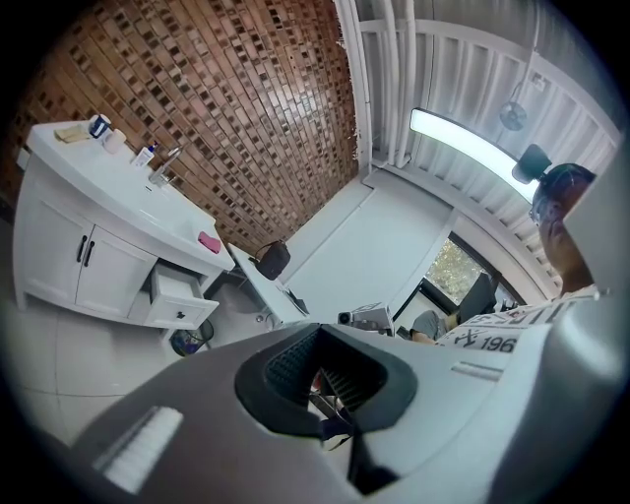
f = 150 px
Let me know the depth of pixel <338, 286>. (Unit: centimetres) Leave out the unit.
165.0
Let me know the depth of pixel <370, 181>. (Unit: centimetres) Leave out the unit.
223.9
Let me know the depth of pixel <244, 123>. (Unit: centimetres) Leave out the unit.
82.6
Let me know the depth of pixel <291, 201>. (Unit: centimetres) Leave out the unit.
169.2
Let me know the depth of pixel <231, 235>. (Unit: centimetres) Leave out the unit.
134.2
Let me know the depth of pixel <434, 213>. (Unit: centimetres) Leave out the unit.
176.2
